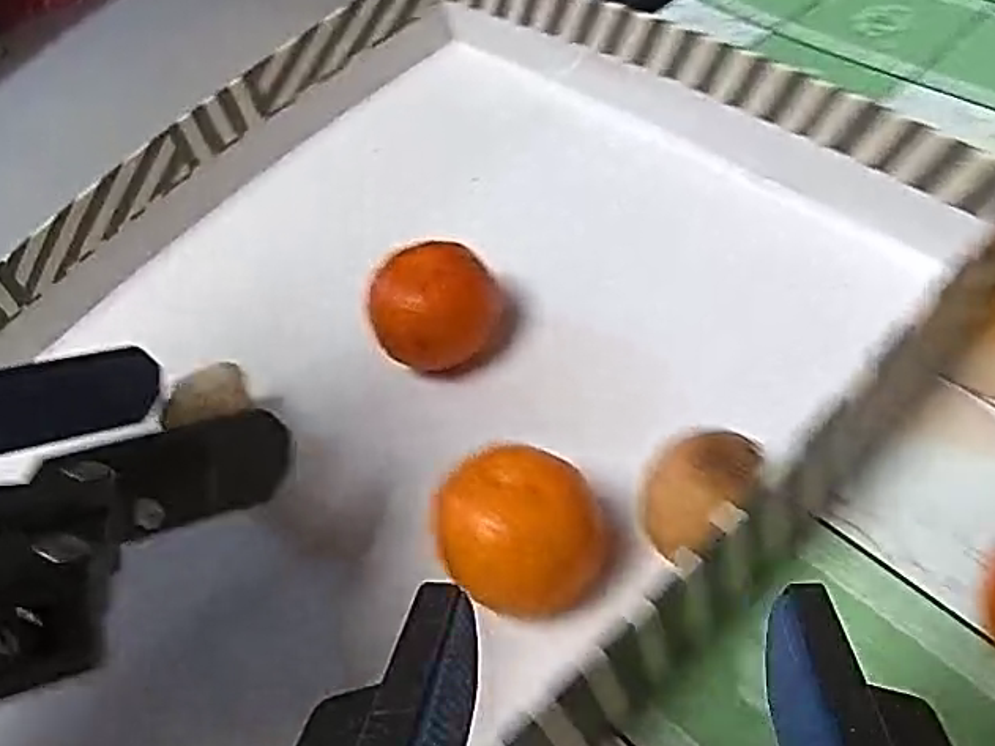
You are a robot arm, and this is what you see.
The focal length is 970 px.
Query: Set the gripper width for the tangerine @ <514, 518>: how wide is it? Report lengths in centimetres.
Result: Around 3.1 cm across.
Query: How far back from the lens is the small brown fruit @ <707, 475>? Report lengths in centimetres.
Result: 17.9 cm, roughly.
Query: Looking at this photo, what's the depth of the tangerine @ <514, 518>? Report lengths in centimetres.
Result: Maybe 17.6 cm.
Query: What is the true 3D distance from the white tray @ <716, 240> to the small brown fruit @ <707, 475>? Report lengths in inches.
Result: 3.5 in or so.
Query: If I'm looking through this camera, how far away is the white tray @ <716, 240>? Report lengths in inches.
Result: The camera is 9.8 in from the white tray @ <716, 240>.
